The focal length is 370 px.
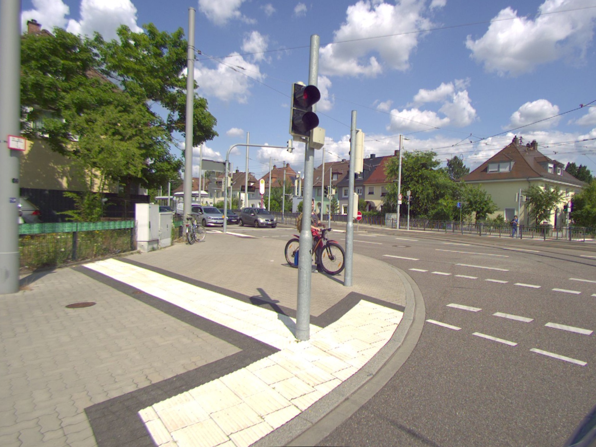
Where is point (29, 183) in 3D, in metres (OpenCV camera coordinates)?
(-12.33, -1.79, 17.51)

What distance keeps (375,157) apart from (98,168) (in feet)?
187

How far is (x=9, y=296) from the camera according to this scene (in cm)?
561

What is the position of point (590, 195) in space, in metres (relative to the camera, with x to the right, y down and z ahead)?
(30.01, -2.75, 36.68)

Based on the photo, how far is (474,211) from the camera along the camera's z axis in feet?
152

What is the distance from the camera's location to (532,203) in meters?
40.4

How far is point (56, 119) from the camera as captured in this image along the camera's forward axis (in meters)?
12.6

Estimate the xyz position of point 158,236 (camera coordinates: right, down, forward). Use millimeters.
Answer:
(-4403, 402, 11926)

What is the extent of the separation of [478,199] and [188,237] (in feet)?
122

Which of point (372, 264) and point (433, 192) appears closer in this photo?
point (372, 264)

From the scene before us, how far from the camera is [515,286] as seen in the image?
25.1 feet

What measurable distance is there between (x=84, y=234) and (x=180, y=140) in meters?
8.26

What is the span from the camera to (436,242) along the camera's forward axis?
1825 cm

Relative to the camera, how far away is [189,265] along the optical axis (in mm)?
8917

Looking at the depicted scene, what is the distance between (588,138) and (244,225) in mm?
24336

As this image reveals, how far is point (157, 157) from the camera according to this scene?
16.1 meters

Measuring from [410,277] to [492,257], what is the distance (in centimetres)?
523

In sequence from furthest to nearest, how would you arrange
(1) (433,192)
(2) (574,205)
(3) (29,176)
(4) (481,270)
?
(1) (433,192) → (2) (574,205) → (3) (29,176) → (4) (481,270)

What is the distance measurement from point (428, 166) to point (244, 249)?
141 ft

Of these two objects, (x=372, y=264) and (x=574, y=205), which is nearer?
(x=372, y=264)

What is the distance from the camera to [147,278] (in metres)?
7.27

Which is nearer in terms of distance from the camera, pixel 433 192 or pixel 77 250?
pixel 77 250

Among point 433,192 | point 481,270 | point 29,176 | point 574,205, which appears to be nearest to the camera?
point 481,270
